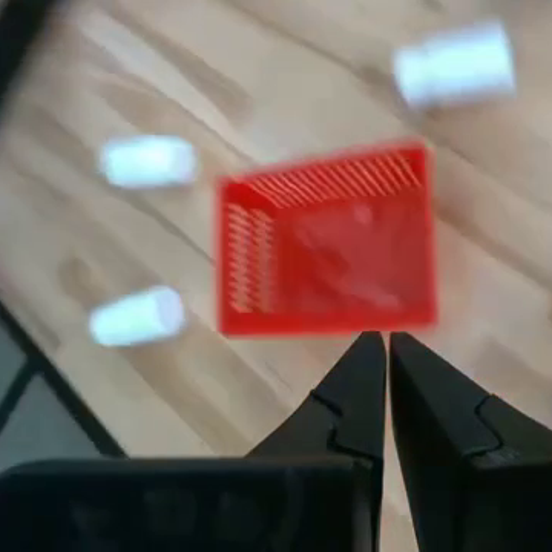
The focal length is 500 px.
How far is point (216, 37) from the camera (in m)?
0.437
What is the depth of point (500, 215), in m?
0.332
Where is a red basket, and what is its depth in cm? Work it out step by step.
Pixel: (325, 220)
Endpoints: (218, 245), (431, 235)
Size in the image = √((431 - 218)² + (245 - 235)²) = 213 px
True size ≈ 14.8 cm
Depth = focal length · true size / size in the image = 500 · 14.8 / 213 = 34.7 cm
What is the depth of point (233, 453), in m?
0.394
